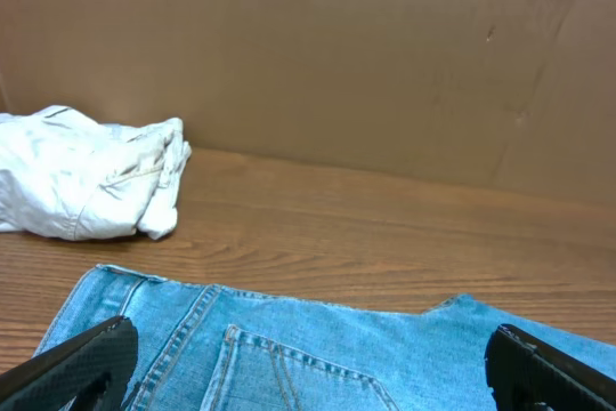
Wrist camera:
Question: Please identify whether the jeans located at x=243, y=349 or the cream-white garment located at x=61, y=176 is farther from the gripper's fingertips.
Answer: cream-white garment

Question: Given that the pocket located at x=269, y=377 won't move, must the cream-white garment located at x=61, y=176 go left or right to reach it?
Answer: right

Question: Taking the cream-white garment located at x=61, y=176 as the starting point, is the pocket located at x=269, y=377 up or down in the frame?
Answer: down

